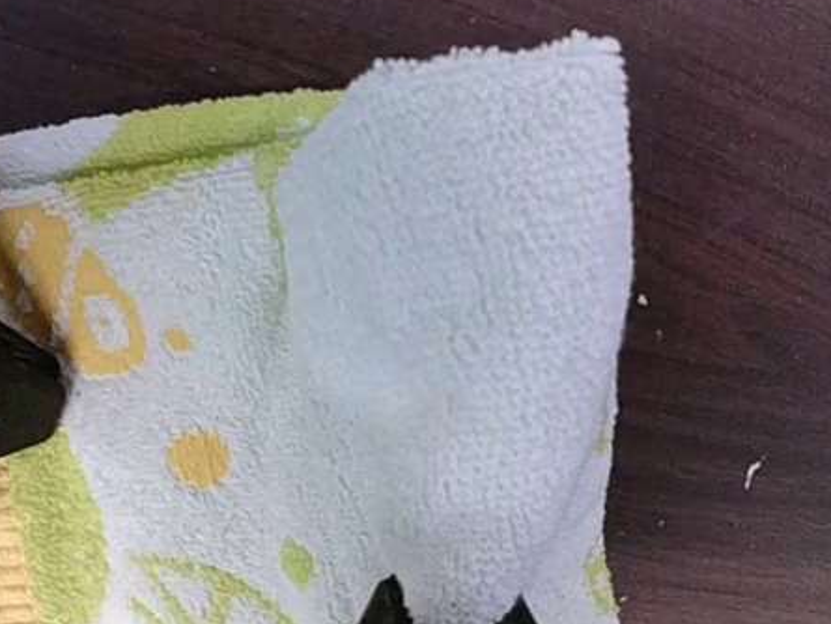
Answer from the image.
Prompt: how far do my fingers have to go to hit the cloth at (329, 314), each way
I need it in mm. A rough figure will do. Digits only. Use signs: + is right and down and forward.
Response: [-17, -44, 17]

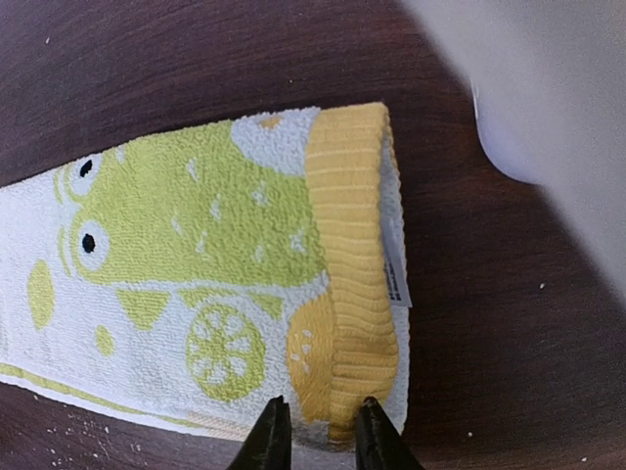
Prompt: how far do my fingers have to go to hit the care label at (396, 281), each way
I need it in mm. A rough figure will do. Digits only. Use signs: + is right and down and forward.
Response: [21, -38, 16]

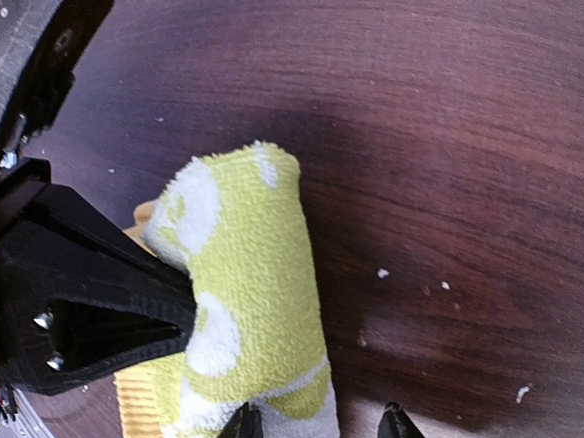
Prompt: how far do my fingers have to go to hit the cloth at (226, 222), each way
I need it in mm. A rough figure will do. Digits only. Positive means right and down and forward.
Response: [-24, -56, 17]

